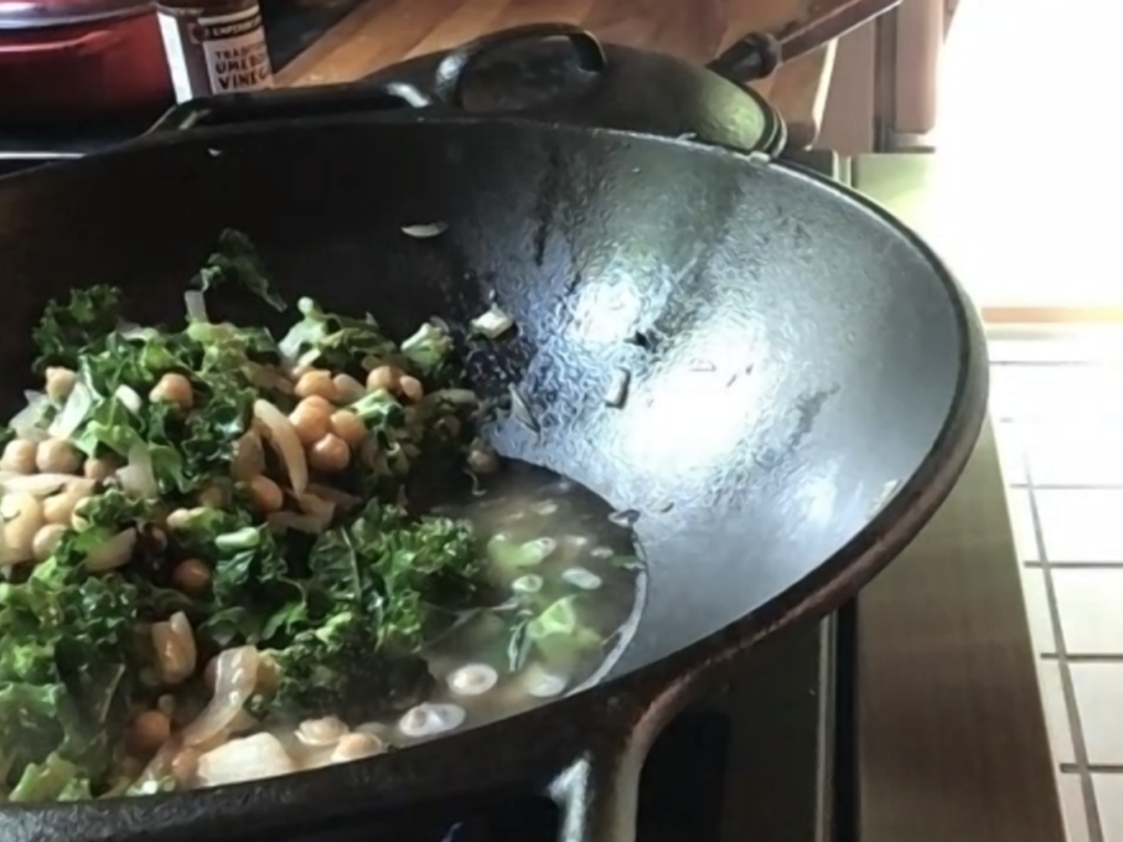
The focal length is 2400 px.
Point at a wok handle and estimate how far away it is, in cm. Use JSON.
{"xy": [293, 104], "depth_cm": 103.8}
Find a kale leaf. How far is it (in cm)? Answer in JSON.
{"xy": [76, 325], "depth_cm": 99.5}
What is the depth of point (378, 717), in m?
0.854
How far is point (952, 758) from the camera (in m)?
0.819
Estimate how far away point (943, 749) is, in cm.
82.3
